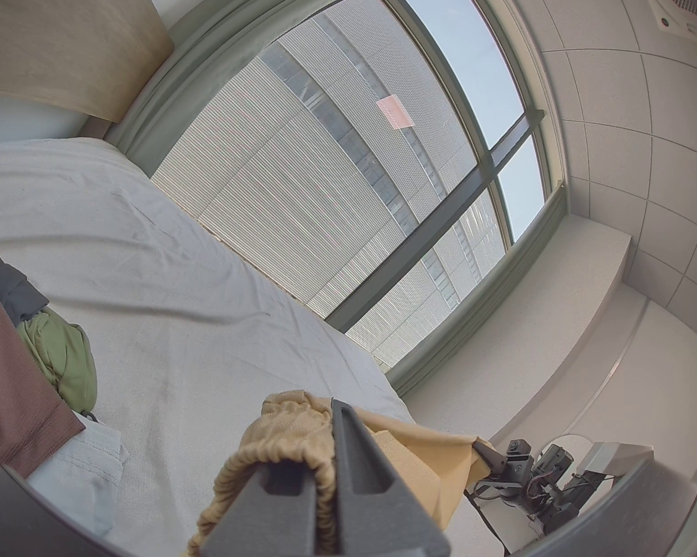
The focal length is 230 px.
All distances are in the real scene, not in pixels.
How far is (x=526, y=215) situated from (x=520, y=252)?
456mm

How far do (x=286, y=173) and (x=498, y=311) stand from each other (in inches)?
83.16

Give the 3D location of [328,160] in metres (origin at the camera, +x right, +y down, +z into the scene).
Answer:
(-0.093, -0.615, 1.140)

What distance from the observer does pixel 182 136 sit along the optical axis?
2.525 ft

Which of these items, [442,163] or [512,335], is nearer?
[442,163]

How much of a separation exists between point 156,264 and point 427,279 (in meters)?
1.636

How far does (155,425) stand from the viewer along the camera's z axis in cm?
19.9

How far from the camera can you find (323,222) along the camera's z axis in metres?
1.274

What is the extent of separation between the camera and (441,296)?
186.5cm

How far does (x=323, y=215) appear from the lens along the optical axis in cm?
125.5

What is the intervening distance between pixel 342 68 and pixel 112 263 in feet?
4.283

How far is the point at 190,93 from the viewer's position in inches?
24.47

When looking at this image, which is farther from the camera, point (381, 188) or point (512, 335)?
point (512, 335)

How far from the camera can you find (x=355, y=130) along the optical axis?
3.706 feet

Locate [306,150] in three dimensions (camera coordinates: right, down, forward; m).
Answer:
(-0.197, -0.639, 1.070)

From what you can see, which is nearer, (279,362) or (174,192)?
(279,362)

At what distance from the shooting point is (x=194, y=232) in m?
0.745

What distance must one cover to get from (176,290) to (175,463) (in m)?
0.364

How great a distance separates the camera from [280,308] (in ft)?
2.996

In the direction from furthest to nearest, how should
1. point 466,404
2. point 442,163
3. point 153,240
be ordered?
point 466,404 → point 442,163 → point 153,240

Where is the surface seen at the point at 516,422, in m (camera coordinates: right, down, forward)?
(1.518, 1.241, 1.631)

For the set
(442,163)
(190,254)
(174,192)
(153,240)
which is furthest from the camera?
(442,163)

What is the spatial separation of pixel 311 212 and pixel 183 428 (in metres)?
1.136
